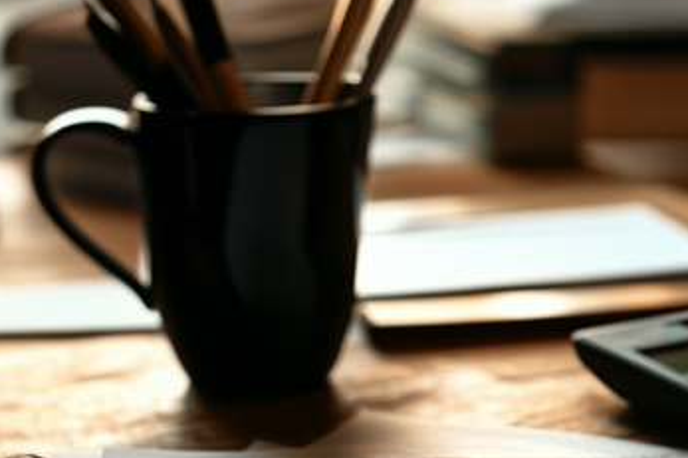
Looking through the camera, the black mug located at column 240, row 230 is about 4.3 feet away.
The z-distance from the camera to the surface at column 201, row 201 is 4.3 feet.
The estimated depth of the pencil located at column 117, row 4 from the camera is 4.4 feet.
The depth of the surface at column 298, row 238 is 4.4 feet.
